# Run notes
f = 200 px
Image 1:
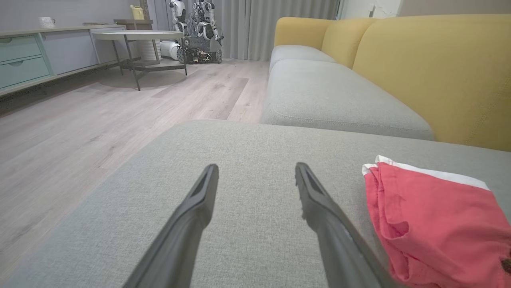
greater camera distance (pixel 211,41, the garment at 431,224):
Pixel 211,41
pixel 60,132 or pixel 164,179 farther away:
Pixel 60,132
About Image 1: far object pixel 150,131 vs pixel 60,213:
Pixel 150,131
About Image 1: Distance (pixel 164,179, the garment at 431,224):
32.9 cm
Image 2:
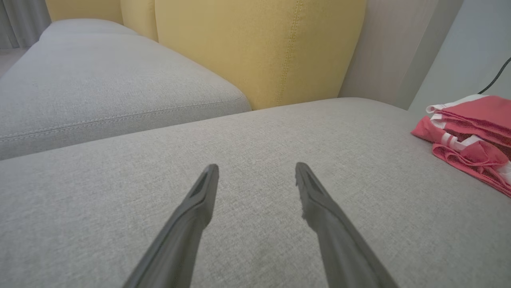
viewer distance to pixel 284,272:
11.3 cm
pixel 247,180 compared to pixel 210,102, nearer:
Pixel 247,180
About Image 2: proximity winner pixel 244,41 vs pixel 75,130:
Pixel 75,130
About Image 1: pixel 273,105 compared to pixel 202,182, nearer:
Pixel 202,182
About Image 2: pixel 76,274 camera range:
9.9 cm
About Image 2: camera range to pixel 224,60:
63.4 cm
